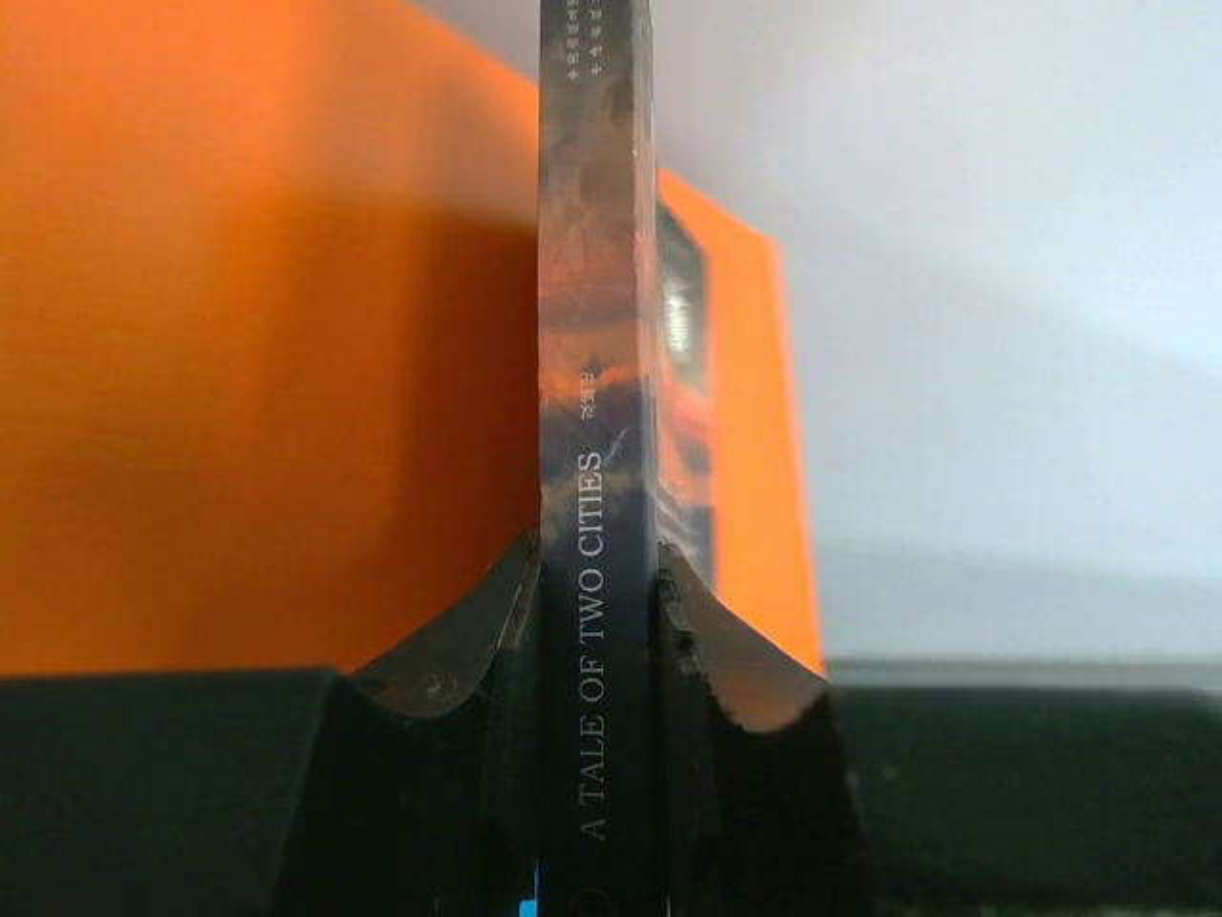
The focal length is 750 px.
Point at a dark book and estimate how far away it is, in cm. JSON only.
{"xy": [600, 841], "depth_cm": 11.1}
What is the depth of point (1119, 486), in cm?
60.3
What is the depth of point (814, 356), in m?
0.561
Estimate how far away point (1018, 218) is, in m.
0.425
